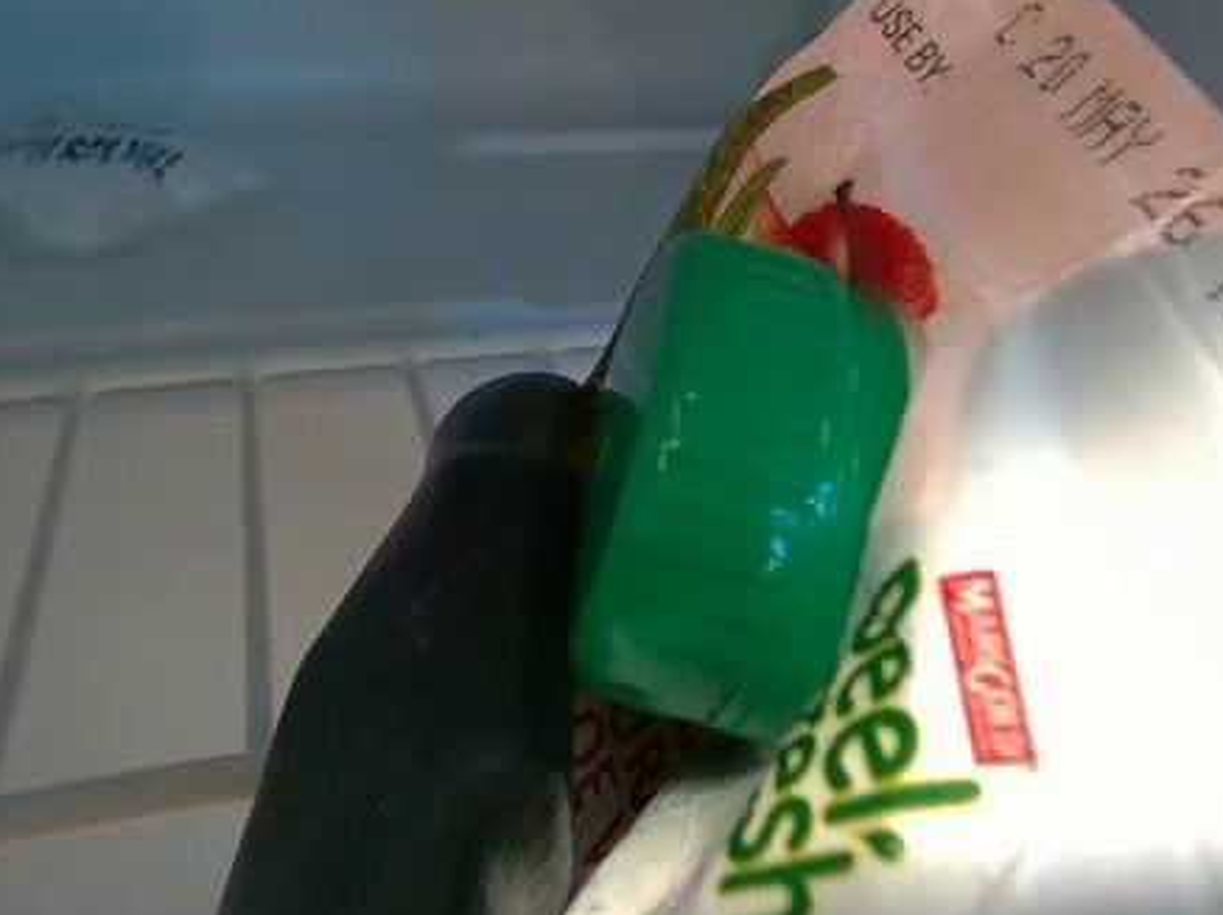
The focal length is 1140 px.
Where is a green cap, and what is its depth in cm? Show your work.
Location: (757, 384)
Endpoints: (667, 715), (792, 256)
Apparent span = sqrt((792 - 667)^2 + (715 - 256)^2) = 476 px
Physical span ≈ 2.6 cm
Depth = focal length * physical span / apparent span = 1140 * 2.6 / 476 = 6.2 cm
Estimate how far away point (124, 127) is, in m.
0.303
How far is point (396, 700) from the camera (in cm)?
5.8
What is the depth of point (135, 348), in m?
0.227
